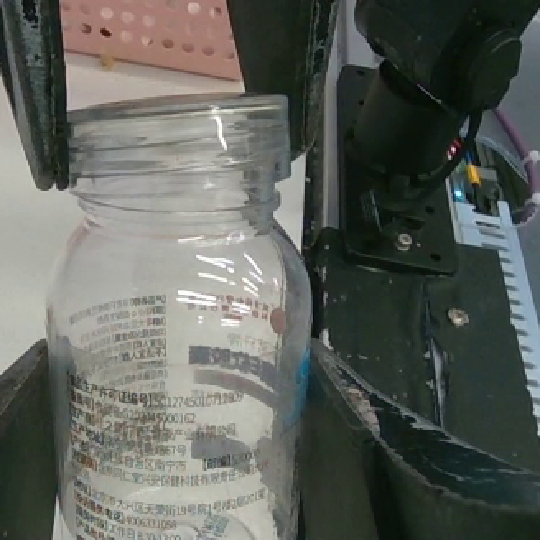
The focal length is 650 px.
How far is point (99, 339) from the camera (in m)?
0.105
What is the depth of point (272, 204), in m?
0.111
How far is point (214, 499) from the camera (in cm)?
10.8
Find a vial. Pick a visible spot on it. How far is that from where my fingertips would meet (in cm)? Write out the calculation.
Where the fingertips would meet: at (181, 352), depth ≈ 14.9 cm
Vial: at (178, 307), depth ≈ 10.3 cm
Forward = object depth − fingertip depth = 10.3 − 14.9 = -4.6 cm
Right of the fingertips ≈ 0.0 cm
Down from the fingertips ≈ -1.3 cm
Total distance = √(forward² + right² + down²) = √((-4.6)² + 0.0² + (-1.3)²) = 4.8 cm
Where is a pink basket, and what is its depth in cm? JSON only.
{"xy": [139, 10], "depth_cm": 43.9}
